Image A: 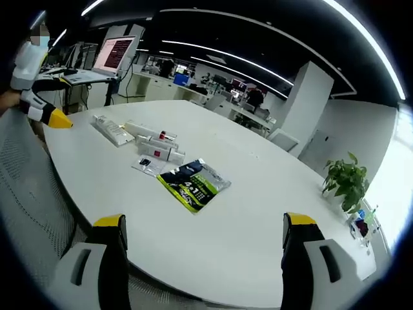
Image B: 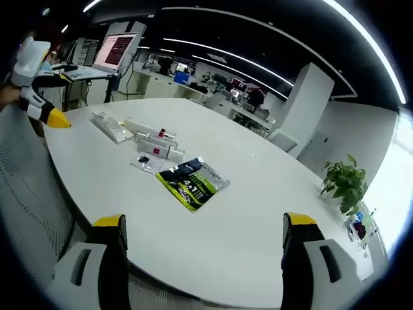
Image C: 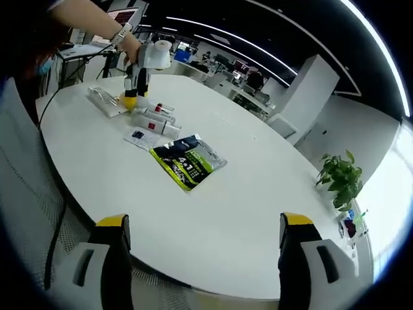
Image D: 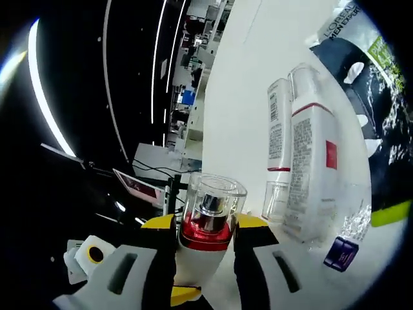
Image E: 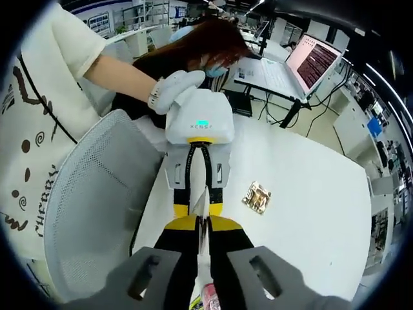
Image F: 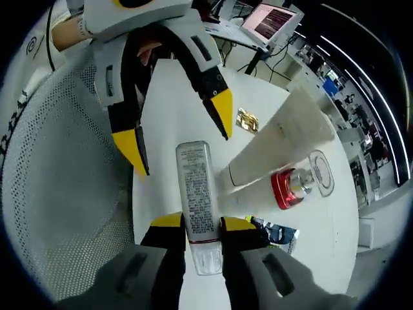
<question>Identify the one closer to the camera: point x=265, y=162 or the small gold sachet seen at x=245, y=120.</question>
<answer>point x=265, y=162</answer>
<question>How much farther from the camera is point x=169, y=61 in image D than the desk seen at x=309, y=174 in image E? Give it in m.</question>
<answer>4.40</answer>
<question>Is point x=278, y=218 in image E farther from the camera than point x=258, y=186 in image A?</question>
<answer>no</answer>
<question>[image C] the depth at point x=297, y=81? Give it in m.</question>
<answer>2.12</answer>
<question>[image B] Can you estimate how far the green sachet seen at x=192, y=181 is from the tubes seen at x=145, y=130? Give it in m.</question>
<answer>0.20</answer>
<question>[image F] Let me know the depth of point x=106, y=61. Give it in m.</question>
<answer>0.07</answer>
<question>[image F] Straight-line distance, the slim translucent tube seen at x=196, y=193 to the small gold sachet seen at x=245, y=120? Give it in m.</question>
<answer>0.27</answer>
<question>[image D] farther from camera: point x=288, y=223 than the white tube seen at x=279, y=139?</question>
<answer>no</answer>
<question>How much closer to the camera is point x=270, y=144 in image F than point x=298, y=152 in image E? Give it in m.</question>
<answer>0.26</answer>
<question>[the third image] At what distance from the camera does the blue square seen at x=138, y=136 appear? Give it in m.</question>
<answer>0.27</answer>
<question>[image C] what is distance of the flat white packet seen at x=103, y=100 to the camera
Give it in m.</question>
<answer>0.27</answer>
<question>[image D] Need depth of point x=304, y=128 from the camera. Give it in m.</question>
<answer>0.07</answer>
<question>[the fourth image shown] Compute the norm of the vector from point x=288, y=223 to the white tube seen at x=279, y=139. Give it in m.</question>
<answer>0.06</answer>
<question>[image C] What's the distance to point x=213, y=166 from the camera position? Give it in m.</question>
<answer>0.31</answer>
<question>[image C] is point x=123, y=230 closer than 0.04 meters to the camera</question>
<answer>no</answer>
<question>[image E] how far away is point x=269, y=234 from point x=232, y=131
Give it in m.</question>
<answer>0.28</answer>
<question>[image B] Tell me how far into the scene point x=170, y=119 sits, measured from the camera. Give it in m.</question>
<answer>0.59</answer>
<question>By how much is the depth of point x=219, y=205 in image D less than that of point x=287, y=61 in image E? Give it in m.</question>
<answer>0.37</answer>
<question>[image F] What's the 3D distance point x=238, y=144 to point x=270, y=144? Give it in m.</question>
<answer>0.15</answer>
